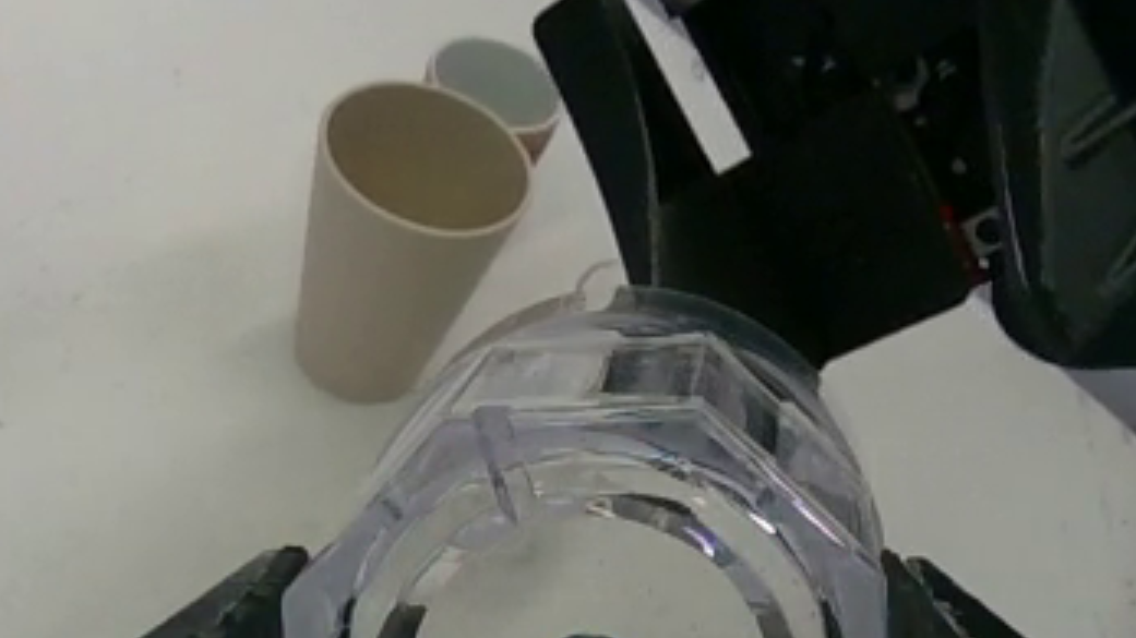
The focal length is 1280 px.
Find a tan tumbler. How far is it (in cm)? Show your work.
Pixel: (423, 178)
Edge pixels: (394, 396), (433, 87)
Apparent size = sqrt((433 - 394)**2 + (396 - 87)**2) = 311 px
Physical size ~ 13.5 cm
Depth = focal length * physical size / apparent size = 1280 * 13.5 / 311 = 55.6 cm
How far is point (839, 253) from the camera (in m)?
0.280
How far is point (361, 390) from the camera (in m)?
0.569
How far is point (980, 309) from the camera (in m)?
0.822
